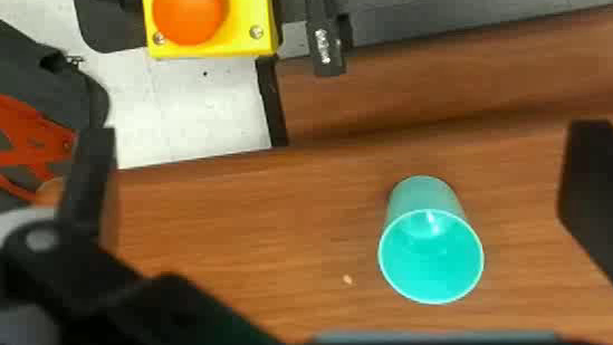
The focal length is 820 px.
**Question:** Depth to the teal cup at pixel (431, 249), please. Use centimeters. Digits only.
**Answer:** 41.0

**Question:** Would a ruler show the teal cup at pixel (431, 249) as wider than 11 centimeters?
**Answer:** no

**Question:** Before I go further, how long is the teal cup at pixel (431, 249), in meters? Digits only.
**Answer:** 0.069

